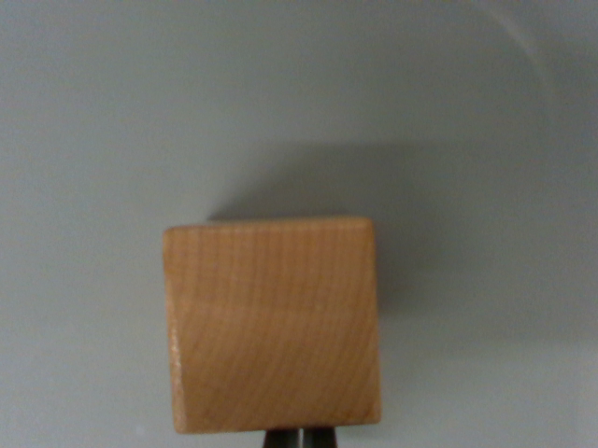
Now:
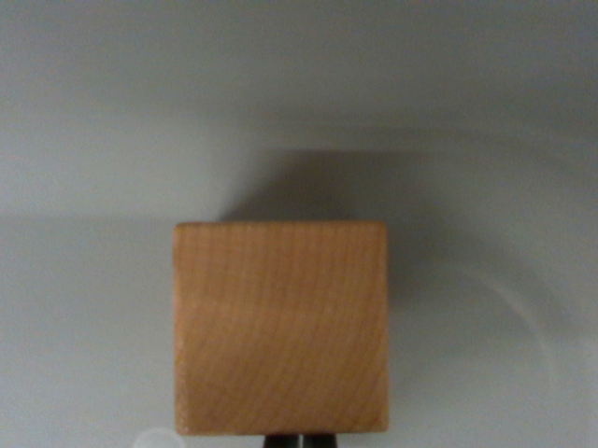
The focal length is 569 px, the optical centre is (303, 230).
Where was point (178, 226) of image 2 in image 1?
moved
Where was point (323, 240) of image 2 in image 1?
moved
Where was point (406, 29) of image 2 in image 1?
out of view
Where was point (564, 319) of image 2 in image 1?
[553, 50]
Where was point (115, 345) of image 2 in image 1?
[100, 80]
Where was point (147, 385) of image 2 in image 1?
[132, 120]
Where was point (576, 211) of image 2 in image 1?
out of view
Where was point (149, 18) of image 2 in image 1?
out of view
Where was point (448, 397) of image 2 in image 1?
[436, 132]
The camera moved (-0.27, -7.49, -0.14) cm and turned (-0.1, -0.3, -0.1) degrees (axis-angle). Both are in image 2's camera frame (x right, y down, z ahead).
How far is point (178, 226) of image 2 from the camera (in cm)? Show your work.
Match in image 1: it moved, so can't triangulate
Depth ≈ 11.9 cm
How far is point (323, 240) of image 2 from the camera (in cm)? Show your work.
Match in image 1: it moved, so can't triangulate
Depth ≈ 11.7 cm
